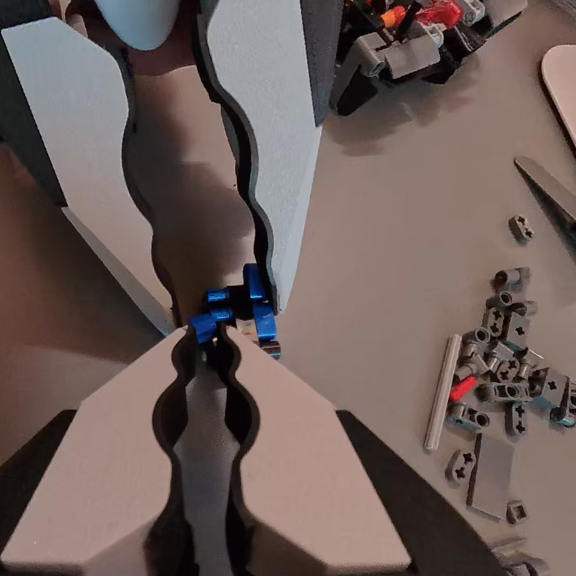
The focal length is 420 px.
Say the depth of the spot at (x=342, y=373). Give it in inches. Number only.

7

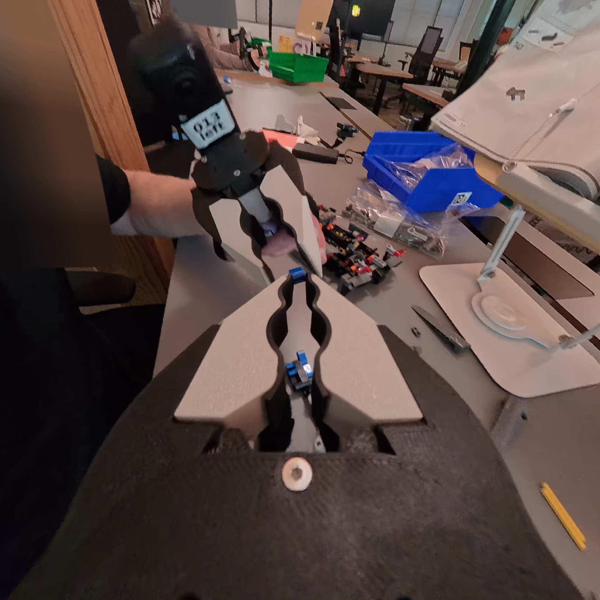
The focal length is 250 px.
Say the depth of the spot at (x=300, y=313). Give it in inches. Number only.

13

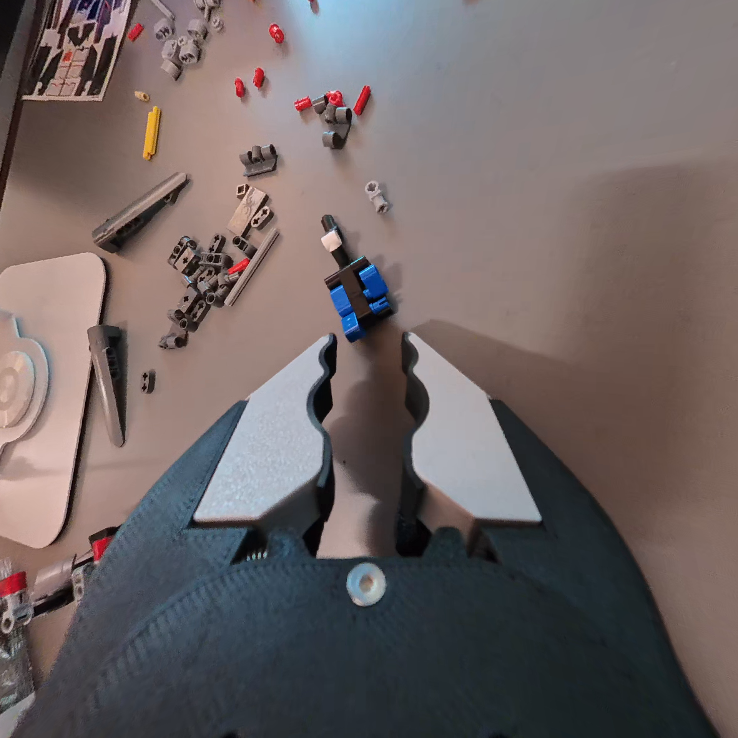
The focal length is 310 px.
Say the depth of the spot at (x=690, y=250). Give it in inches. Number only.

5

